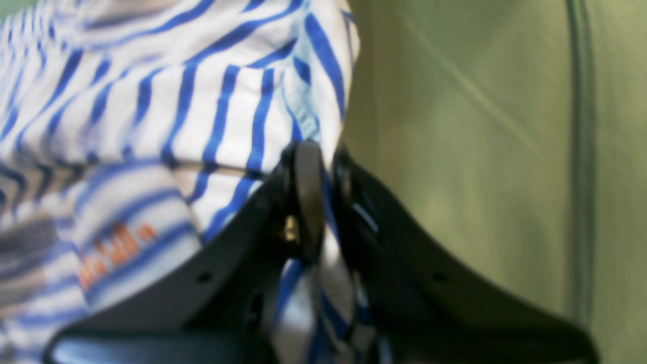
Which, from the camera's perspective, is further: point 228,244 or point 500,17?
point 500,17

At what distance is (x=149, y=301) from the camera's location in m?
0.05

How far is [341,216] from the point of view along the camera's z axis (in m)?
0.10

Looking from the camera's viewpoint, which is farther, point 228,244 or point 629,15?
point 629,15

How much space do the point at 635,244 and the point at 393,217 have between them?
0.09 meters

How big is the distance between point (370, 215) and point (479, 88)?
77mm

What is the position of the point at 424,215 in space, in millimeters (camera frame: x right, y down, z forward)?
(39, 13, 107)

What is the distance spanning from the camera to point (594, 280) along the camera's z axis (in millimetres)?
91

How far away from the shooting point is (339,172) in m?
0.10

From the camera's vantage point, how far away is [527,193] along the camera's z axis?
10.1 centimetres

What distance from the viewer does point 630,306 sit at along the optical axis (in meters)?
0.09

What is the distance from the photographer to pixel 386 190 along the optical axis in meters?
0.09

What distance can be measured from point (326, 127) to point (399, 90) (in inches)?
1.52

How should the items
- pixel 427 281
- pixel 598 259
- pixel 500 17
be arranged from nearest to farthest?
1. pixel 427 281
2. pixel 598 259
3. pixel 500 17

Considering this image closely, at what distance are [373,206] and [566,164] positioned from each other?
7.8cm

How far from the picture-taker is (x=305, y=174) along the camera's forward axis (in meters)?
0.10

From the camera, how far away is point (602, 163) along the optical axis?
9.8 centimetres

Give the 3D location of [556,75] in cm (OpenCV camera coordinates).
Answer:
(9.2, -4.2, 10.8)

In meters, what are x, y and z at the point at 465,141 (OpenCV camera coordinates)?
(0.056, -0.016, 0.110)

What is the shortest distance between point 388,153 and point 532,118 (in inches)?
2.20

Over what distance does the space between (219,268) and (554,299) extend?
10.7cm

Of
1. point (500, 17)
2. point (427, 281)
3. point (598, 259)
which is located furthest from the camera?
point (500, 17)
